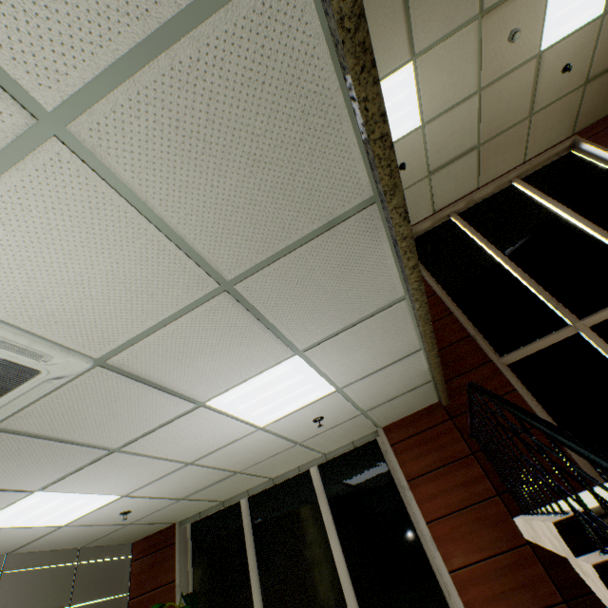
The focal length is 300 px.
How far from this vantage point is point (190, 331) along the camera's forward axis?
1.99 m

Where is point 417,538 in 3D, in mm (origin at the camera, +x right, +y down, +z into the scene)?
(1516, 3126, 4059)

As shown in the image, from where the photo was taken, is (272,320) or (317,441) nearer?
(272,320)

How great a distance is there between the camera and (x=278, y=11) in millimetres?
1011

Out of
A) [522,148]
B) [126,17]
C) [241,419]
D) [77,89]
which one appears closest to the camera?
[126,17]

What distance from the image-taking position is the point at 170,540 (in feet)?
17.3

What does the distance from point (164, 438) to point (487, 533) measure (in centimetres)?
393

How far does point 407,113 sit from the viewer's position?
4.89 metres

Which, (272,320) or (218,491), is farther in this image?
(218,491)

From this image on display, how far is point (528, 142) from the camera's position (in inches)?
235

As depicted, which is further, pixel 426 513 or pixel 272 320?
pixel 426 513

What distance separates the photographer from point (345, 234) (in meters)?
1.77

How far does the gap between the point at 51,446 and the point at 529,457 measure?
5195 millimetres

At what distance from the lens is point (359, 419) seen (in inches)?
165

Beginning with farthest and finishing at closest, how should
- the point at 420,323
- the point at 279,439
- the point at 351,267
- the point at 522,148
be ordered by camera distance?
the point at 522,148
the point at 279,439
the point at 420,323
the point at 351,267

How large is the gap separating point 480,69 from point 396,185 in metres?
4.98

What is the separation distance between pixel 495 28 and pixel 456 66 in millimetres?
631

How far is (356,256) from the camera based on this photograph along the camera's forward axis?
1.93m

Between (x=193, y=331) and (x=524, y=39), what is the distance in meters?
6.38

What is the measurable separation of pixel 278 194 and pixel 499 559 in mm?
4699

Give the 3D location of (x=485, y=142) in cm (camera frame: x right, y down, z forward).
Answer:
(341, -304, 570)

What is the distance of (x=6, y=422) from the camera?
2.12 meters

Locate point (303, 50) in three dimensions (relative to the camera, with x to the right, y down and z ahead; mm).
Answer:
(-2, -920, 1104)
